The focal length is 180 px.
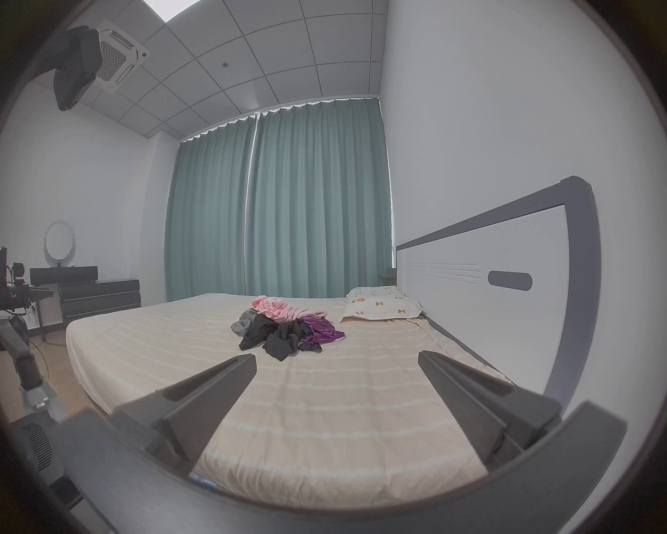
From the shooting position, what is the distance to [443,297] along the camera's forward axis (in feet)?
2.260

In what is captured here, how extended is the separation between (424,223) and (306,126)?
2.026 m

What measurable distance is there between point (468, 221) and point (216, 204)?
263.7 cm

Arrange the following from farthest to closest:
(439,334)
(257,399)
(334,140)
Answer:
(334,140) > (439,334) > (257,399)

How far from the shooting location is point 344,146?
74.09 inches

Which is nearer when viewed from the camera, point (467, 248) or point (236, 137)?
point (467, 248)

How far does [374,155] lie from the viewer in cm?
184.0

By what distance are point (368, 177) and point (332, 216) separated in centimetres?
59.6

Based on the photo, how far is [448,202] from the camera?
63.6 centimetres

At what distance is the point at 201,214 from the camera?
6.918ft

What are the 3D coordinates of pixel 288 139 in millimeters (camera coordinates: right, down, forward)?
(-558, -1605, 1948)

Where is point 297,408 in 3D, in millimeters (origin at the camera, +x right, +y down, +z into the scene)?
(-78, 308, 328)

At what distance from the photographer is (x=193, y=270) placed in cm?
215.3

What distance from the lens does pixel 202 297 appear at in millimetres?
1520

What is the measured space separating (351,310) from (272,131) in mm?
2440

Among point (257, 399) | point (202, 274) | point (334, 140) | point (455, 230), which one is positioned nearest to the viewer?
point (257, 399)

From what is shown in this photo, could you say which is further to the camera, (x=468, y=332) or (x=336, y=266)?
(x=336, y=266)

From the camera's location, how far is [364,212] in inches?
74.62

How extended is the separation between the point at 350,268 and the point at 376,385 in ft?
5.098

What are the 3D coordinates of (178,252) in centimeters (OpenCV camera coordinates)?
(-231.6, -22.5, 218.0)

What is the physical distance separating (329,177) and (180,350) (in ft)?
6.576

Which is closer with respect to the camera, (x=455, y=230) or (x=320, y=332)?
(x=455, y=230)

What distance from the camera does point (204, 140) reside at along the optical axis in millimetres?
2102
